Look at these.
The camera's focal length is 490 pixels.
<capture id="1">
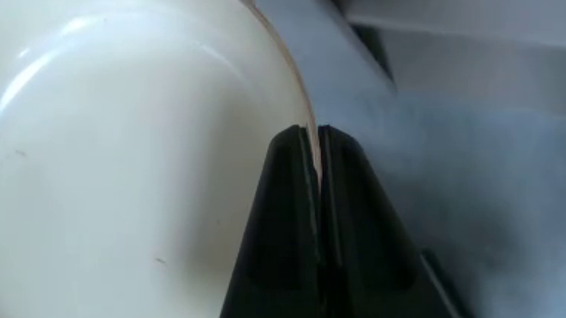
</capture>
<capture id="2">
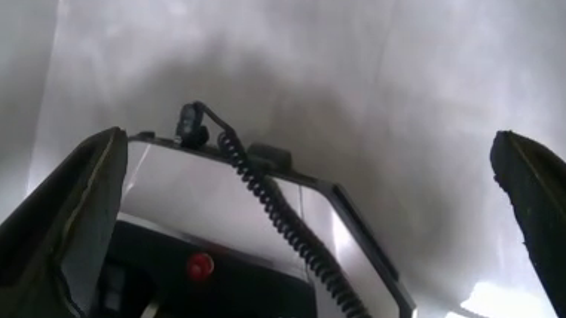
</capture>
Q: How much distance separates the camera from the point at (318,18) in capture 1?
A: 21.6 inches
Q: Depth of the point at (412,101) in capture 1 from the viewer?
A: 36.5 inches
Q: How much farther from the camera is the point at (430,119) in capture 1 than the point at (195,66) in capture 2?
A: 5.3 inches
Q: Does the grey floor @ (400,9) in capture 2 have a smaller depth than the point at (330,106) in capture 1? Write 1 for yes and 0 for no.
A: 1
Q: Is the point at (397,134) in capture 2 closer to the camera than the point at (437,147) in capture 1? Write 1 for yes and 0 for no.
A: 1
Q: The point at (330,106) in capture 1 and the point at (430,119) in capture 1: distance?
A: 7.9 inches
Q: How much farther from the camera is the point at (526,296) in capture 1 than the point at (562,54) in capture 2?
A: 6.2 inches
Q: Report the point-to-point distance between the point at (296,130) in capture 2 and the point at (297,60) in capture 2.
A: 4.2 inches
